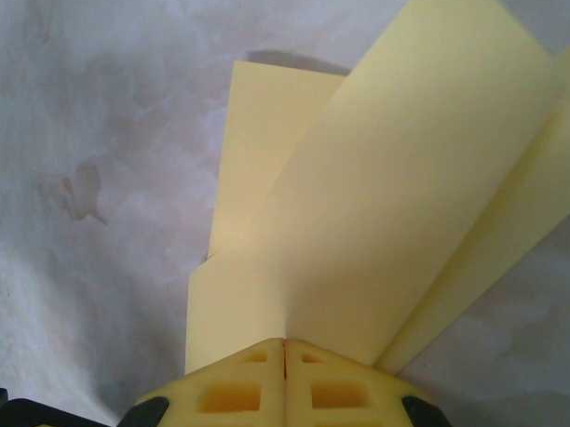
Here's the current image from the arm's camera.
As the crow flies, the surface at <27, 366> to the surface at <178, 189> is 22.0 centimetres.
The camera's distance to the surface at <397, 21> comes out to 6.9 centimetres.
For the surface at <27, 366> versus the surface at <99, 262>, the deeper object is the surface at <27, 366>.
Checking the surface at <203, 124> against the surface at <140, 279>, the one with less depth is the surface at <203, 124>.
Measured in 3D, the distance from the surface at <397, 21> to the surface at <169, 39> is 7.4 centimetres.
